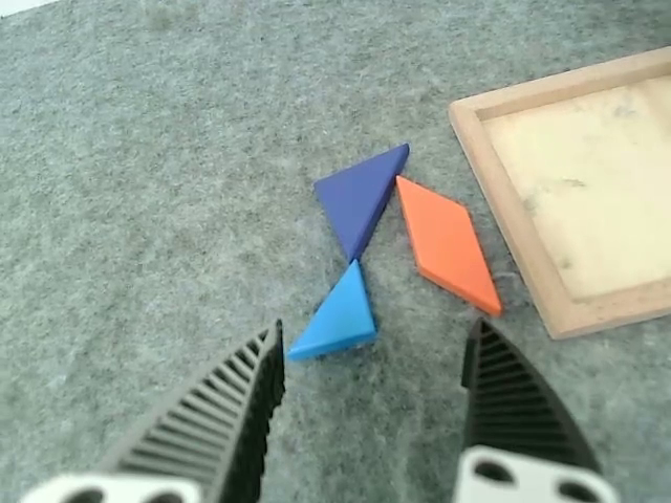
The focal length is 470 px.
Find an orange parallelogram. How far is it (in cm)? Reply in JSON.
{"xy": [448, 242], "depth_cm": 19.2}
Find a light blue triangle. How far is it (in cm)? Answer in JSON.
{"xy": [339, 313], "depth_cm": 18.1}
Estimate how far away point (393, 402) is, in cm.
17.1
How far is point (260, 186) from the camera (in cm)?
23.2
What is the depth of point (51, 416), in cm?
19.1
